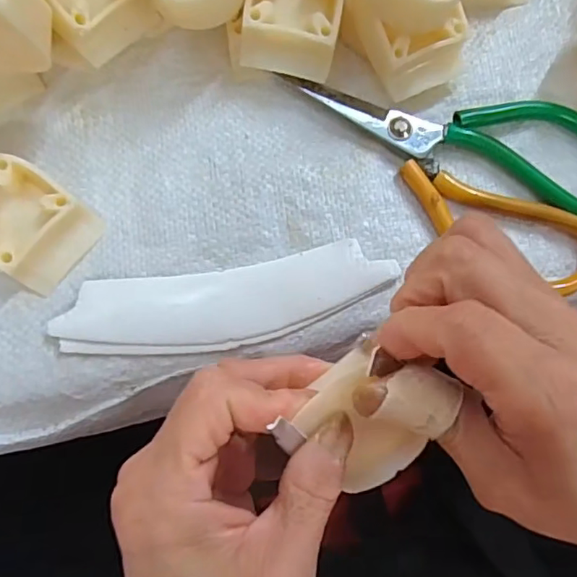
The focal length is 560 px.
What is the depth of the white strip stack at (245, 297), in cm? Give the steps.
Edge pixels: (47, 332), (401, 274)
True size ≈ 17.2 cm
Size in pixels = √((401 - 47)² + (332 - 274)²) = 359 px
Distance = focal length × true size / size in pixels = 560 × 17.2 / 359 = 26.8 cm
